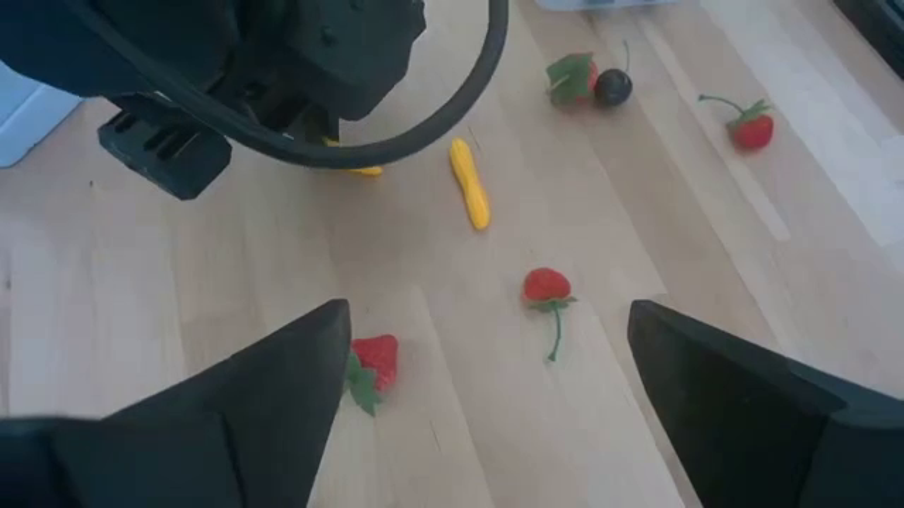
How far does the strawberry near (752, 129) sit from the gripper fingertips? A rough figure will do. about 29 centimetres
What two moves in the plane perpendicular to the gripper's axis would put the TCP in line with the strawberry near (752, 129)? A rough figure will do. 19 centimetres right, 3 centimetres up
